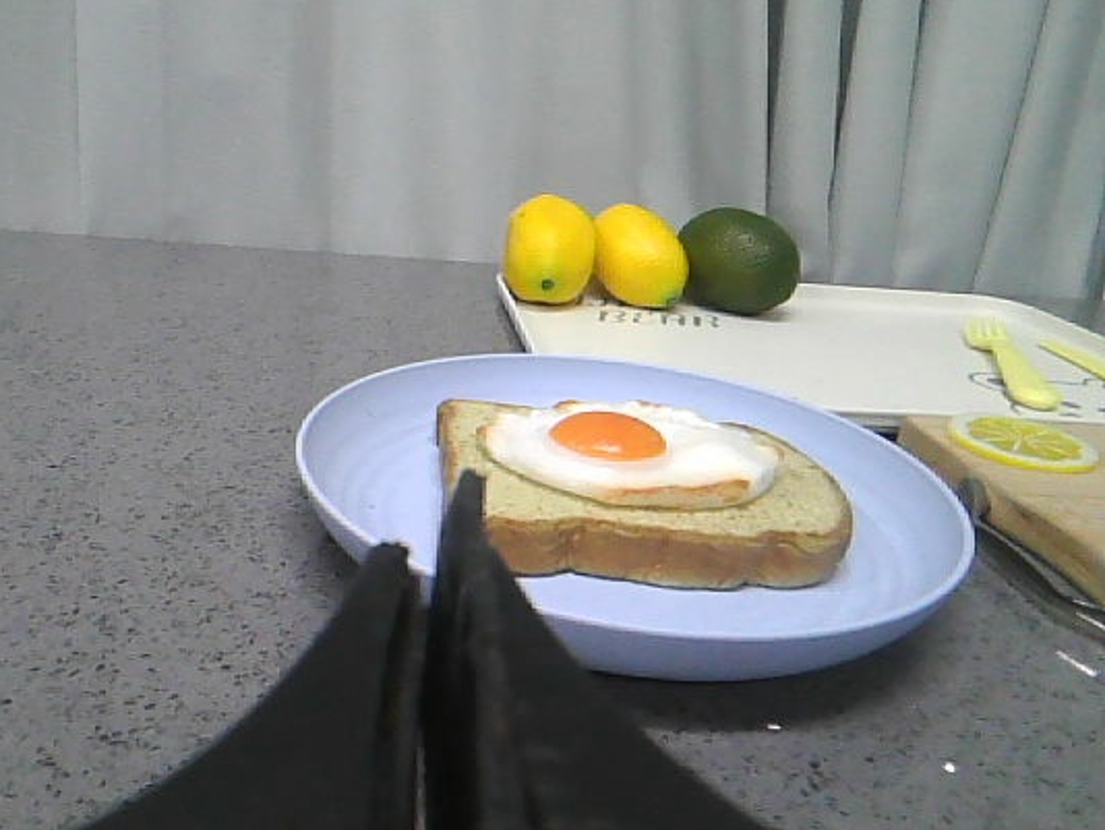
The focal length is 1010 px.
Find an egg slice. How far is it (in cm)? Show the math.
Position in the image: (642, 454)
Endpoints: (482, 446), (779, 461)
Span in the image = sqrt((779 - 482)**2 + (461 - 446)**2) = 297 px
Physical span ~ 10.4 cm
Depth = focal length * physical span / span in the image = 1010 * 10.4 / 297 = 35.4 cm
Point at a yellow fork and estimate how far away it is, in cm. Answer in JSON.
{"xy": [1029, 390], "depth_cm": 54.3}
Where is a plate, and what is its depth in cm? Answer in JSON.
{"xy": [367, 454], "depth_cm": 38.8}
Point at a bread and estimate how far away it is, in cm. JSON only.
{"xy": [781, 541], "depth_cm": 32.6}
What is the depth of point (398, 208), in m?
0.79
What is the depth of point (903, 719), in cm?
27.9
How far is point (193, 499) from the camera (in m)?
0.37
